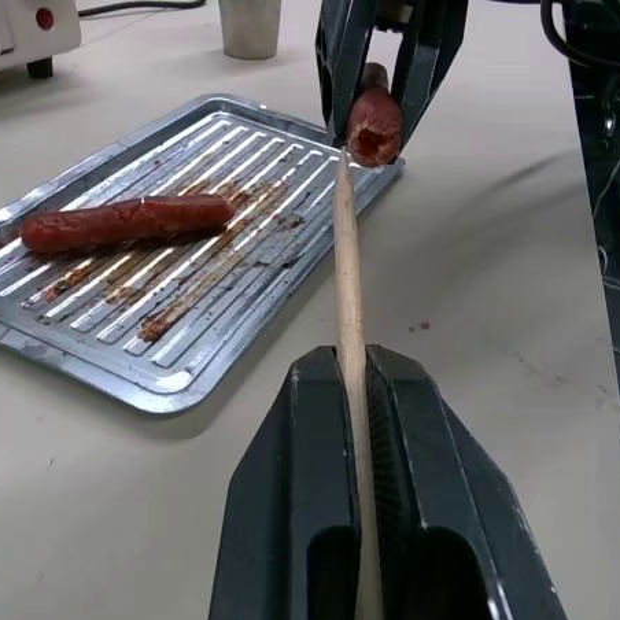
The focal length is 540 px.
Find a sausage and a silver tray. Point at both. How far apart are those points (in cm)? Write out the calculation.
Sausage: pixel (202, 216), depth ≈ 26.2 cm
Silver tray: pixel (150, 323), depth ≈ 22.0 cm
Difference in the image plane ≈ 5.4 cm
Depth difference = 26.2 − 22.0 = 4.2 cm
Distance = √(difference in the image plane² + depth difference²) = √(5.4² + 4.2²) = 6.8 cm
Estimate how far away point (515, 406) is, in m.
0.208
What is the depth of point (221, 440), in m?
0.186
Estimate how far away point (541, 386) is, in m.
0.216
